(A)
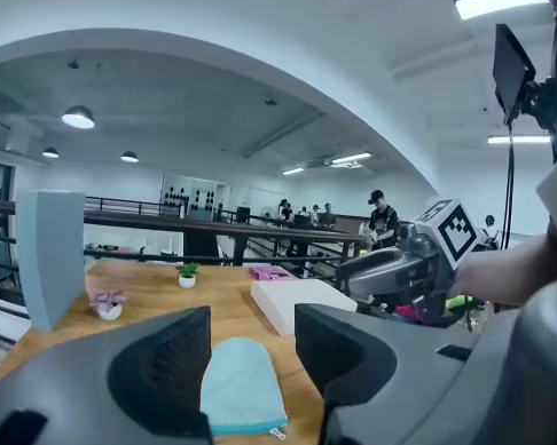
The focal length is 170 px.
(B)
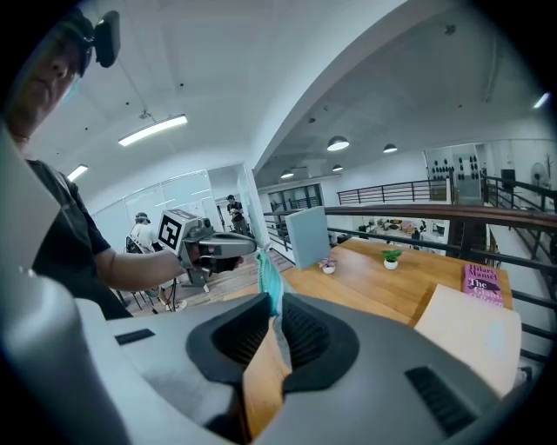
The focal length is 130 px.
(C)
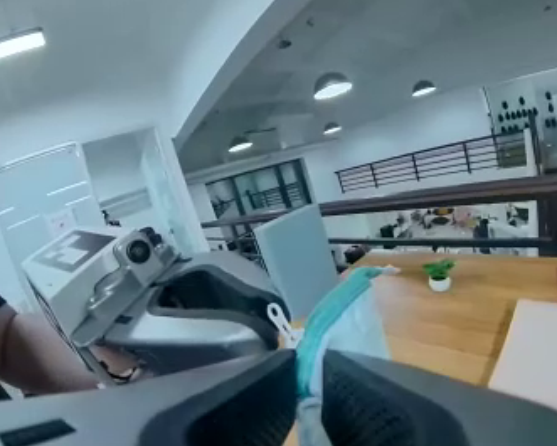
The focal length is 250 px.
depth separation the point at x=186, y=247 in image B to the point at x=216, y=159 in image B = 254.0 centimetres
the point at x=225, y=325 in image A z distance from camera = 42.8 centimetres
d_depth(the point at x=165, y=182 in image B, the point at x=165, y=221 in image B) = 218.8 centimetres
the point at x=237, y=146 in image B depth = 286.3 centimetres
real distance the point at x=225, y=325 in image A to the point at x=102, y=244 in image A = 727.7 centimetres
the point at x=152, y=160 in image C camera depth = 350.5 centimetres
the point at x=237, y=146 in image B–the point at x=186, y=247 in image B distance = 345.0 centimetres
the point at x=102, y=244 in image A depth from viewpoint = 430.9 centimetres
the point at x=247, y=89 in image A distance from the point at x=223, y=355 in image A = 388.7 centimetres
